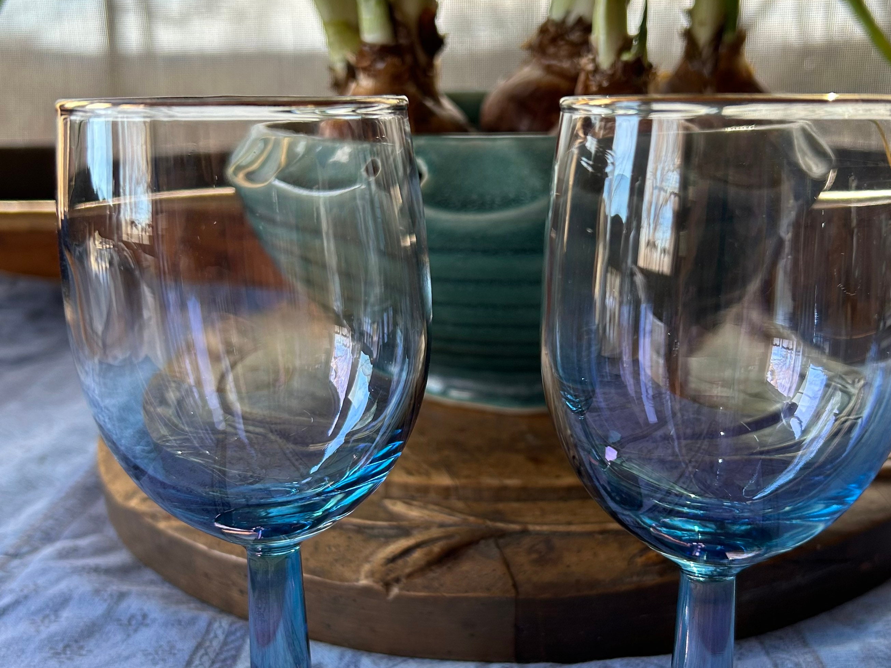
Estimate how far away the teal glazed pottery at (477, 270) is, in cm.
45.3
